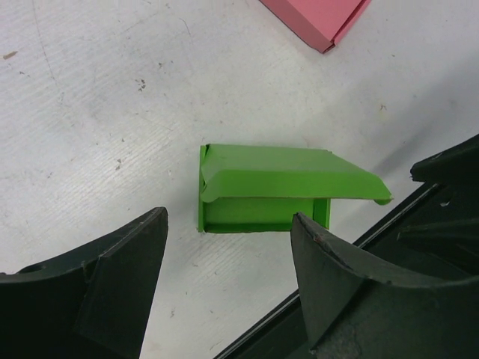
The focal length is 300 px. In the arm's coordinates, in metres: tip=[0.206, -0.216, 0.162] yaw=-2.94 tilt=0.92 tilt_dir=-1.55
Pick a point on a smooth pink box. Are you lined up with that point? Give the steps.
Smooth pink box: at (319, 22)
Where the gripper would land, going straight down: (202, 202)
Gap right in the image ≈ 0.113 m
Gap up in the image ≈ 0.177 m
Image right, in the arm's axes = (cos(yaw), sin(yaw)) = (cos(-2.94), sin(-2.94)) = (-0.980, -0.200)
Image up, in the arm's axes = (-sin(yaw), cos(yaw)) = (0.200, -0.980)
Move = gap right × image right + gap up × image up = 0.113 × (-0.980, -0.200) + 0.177 × (0.200, -0.980) = (-0.075, -0.196) m
New position = tip + move = (0.206, -0.216) + (-0.075, -0.196) = (0.131, -0.412) m
Length of the move = √((-0.075)² + (-0.196)²) = 0.210 m
Lined up (within 0.02 m)? 0.210 ≥ 0.02, so no
